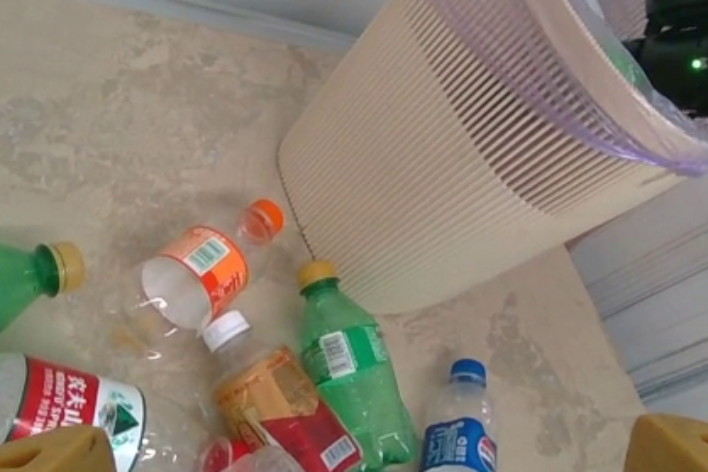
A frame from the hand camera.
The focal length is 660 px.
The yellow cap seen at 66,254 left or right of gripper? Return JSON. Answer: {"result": "left"}
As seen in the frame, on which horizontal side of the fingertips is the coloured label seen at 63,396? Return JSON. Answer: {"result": "left"}
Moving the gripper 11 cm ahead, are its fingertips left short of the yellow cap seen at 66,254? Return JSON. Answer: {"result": true}
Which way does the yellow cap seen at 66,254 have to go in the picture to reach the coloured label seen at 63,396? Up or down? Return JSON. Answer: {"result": "down"}
